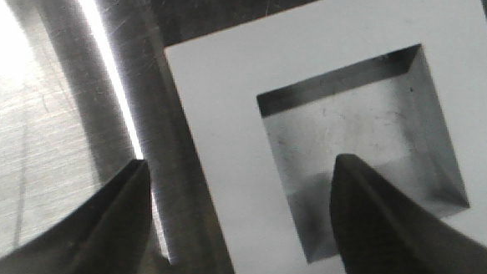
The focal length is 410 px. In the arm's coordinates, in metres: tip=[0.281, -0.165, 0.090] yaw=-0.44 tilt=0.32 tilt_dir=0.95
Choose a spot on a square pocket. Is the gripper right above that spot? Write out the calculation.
Square pocket: at (361, 116)
Spot straight below the gripper: (245, 183)
Offset right in the picture ≈ 0.039 m
Offset up in the picture ≈ 0.017 m
Picture right, in the arm's axes = (cos(yaw), sin(yaw)) = (cos(-0.44), sin(-0.44)) = (0.905, -0.426)
Picture up, in the arm's axes = (-sin(yaw), cos(yaw)) = (0.426, 0.905)
Move = offset right × picture right + offset up × picture up = 0.039 × (0.905, -0.426) + 0.017 × (0.426, 0.905) = (0.043, -0.001) m
Goal = tip + move = (0.281, -0.165) + (0.043, -0.001) = (0.324, -0.166) m
Distance to move = √(0.043² + (-0.001)²) = 0.043 m
Lined up (within 0.02 m)? 0.043 ≥ 0.02, so no
